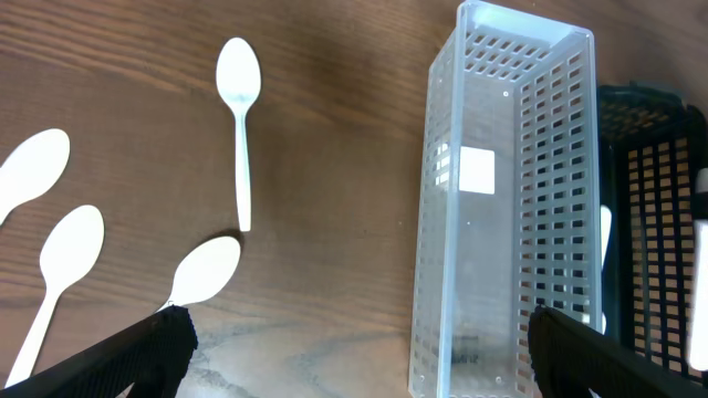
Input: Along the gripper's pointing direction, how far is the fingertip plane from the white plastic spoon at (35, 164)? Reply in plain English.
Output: 19.1 cm in the pointing direction.
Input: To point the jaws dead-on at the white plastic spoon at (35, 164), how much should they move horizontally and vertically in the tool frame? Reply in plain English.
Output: The gripper should go 25.2 cm to the left and 2.6 cm down.
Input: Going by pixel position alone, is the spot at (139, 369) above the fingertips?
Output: No.
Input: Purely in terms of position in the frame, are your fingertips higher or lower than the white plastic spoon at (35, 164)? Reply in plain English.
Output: The fingertips are lower in the frame.
